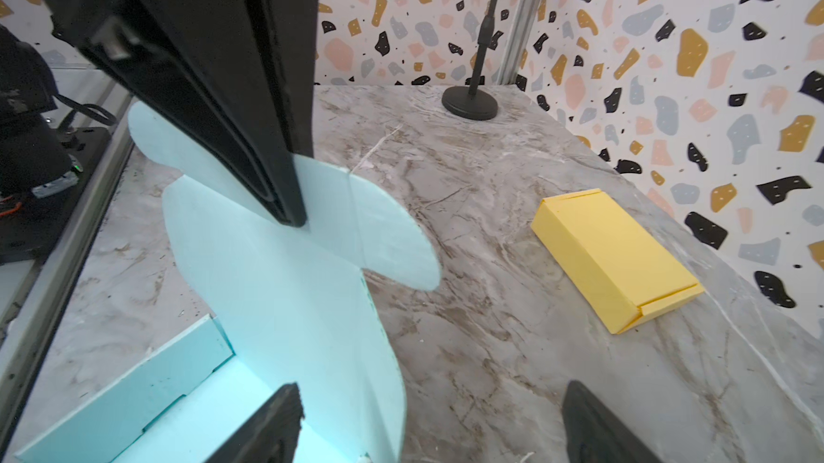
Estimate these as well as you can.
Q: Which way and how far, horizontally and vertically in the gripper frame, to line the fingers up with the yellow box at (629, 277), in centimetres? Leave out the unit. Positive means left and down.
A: -20.1, 10.6
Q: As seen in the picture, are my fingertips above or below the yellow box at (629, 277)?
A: below
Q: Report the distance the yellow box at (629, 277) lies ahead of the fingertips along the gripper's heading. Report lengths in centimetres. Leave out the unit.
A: 19.5
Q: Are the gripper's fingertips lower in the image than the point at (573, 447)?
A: no
